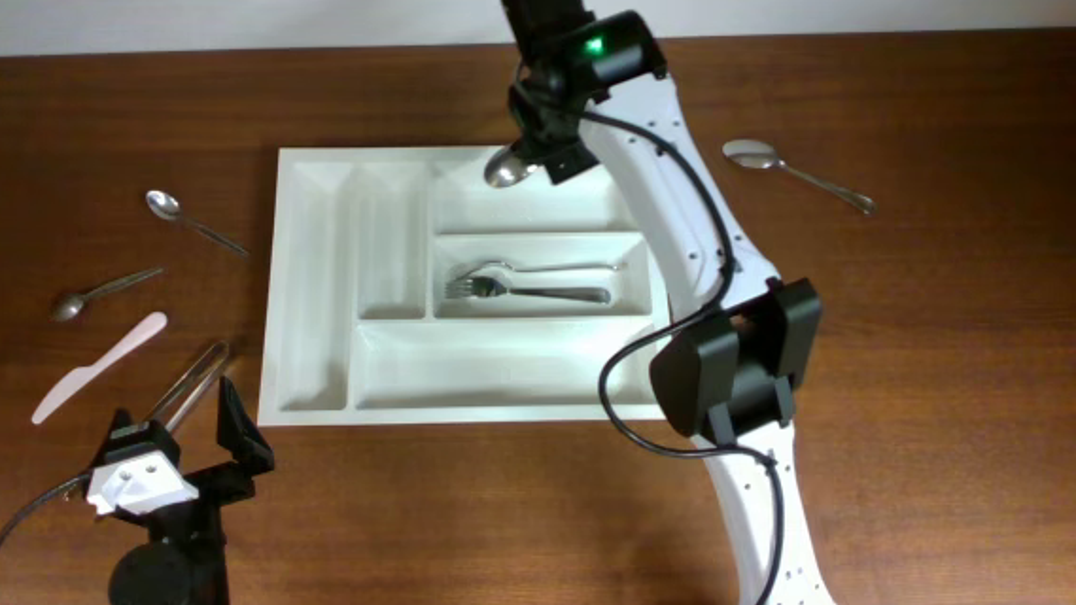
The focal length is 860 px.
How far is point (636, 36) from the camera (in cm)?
62.2
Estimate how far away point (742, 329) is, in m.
0.63
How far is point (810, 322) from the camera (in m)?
0.57
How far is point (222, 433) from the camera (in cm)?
70.0
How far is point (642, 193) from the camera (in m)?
0.60
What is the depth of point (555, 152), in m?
0.80
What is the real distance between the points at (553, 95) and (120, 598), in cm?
46.3
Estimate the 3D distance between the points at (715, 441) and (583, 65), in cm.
28.4
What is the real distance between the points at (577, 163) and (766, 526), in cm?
35.6
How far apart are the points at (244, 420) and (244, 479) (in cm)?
5.2
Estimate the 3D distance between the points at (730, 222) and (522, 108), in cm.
28.2
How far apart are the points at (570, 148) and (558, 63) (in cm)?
17.2
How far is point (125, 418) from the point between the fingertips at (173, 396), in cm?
4.8
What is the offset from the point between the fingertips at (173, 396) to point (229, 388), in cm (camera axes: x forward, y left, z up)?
-0.9, -5.3, 0.8
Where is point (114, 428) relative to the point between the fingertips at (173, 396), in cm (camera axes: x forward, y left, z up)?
-1.9, 4.4, -2.6
